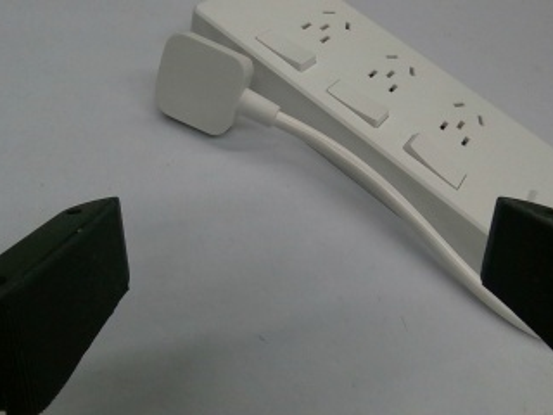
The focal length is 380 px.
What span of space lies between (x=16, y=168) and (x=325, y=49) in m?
0.148

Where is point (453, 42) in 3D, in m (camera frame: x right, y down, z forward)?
(0.133, -0.124, 0.279)

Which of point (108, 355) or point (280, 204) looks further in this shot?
point (280, 204)

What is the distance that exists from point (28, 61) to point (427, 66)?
0.656 feet

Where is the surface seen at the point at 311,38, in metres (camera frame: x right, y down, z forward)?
(0.018, -0.087, 0.193)

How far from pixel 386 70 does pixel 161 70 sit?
11.3 centimetres

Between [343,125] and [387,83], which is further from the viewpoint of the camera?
[387,83]

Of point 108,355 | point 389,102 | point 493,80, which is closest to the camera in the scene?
point 108,355

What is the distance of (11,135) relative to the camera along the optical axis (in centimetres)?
14.8

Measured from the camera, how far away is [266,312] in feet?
0.451

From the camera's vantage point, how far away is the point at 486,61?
0.277 meters

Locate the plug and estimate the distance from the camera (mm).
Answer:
(201,82), 157 mm

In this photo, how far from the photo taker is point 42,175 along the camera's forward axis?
14.2 centimetres

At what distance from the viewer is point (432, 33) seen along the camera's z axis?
0.912ft

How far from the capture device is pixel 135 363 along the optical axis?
11.8cm

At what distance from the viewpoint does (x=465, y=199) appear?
0.523 feet

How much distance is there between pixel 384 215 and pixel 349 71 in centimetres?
7.3

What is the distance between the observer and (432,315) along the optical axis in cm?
15.4
